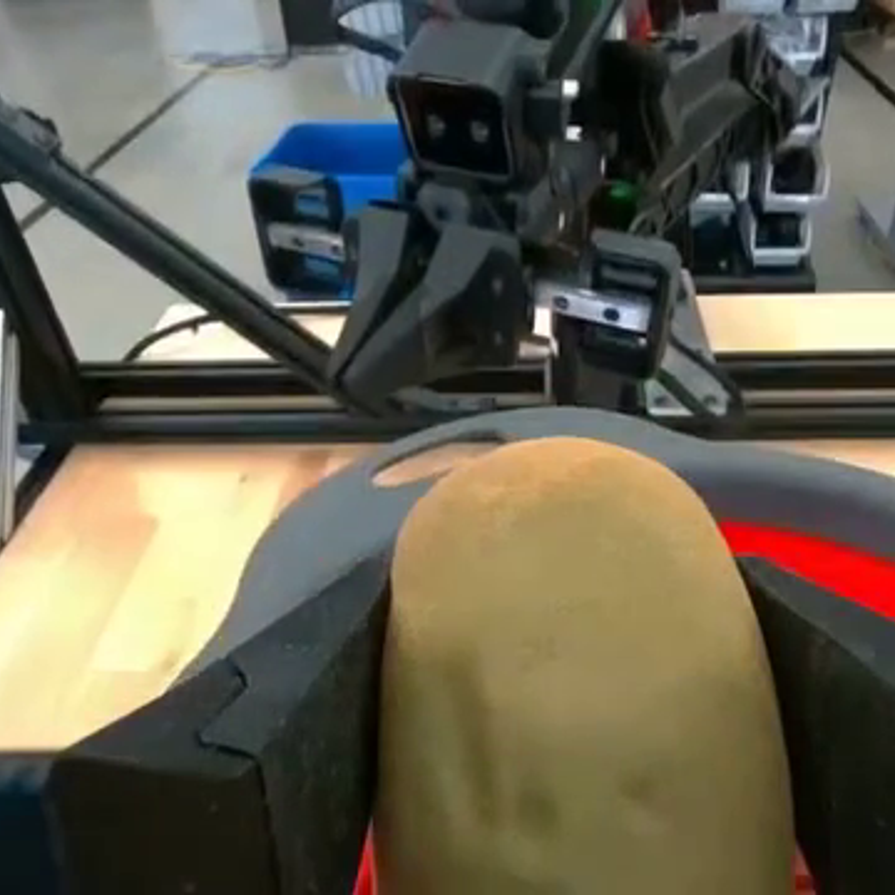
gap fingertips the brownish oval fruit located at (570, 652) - 2.5 cm
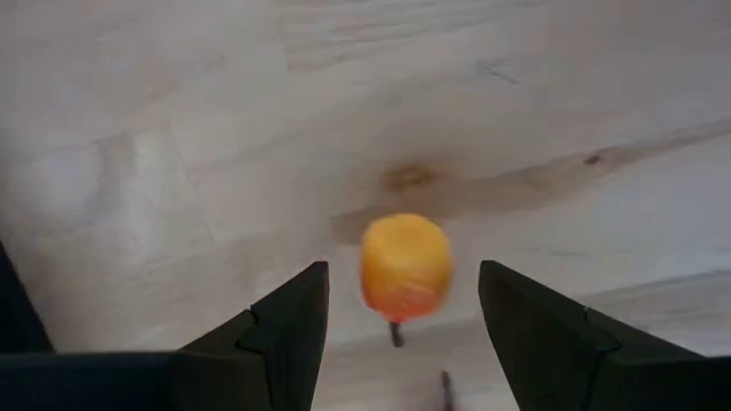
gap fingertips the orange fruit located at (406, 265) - 1.0 cm
